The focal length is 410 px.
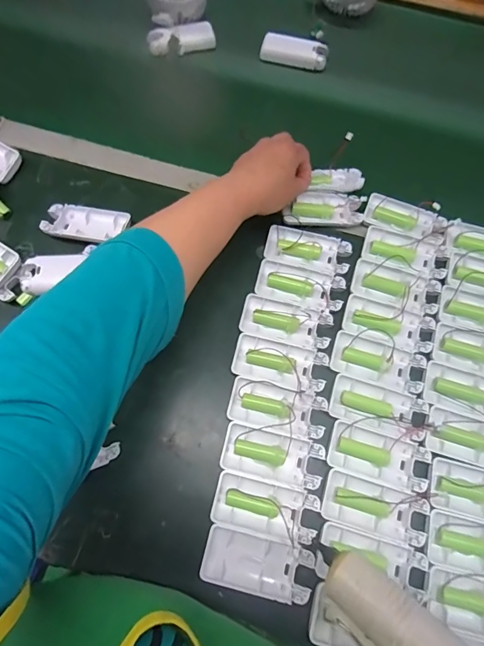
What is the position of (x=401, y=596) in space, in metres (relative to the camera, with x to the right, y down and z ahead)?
(0.109, 0.186, 0.278)

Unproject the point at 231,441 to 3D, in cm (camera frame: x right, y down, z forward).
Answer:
(-1.1, 11.3, 39.2)

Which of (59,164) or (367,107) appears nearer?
(59,164)

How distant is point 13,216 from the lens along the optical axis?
1.548 feet

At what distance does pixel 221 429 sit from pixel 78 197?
1.045 feet

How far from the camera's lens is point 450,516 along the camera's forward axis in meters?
0.371

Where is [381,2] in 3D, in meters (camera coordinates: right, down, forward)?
(0.207, -0.475, 0.605)

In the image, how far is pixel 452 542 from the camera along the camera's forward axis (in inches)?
14.36

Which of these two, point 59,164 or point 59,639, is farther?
point 59,164

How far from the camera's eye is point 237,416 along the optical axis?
0.398 metres

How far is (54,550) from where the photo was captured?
36.3 cm

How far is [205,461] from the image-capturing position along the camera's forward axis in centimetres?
39.3

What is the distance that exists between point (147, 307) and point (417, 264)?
0.323 m

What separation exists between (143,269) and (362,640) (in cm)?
30.3

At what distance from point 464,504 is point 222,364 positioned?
260mm

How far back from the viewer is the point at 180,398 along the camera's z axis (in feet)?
1.365

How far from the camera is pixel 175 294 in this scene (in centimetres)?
32.4

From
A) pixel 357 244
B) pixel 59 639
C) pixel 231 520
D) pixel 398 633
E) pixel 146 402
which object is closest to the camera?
pixel 59 639

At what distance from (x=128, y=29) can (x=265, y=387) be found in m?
0.535

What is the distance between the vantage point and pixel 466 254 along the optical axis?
459mm

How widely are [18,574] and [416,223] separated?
0.490 metres

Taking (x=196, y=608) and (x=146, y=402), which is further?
(x=146, y=402)

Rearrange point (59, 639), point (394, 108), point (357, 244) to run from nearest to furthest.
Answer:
point (59, 639) < point (357, 244) < point (394, 108)
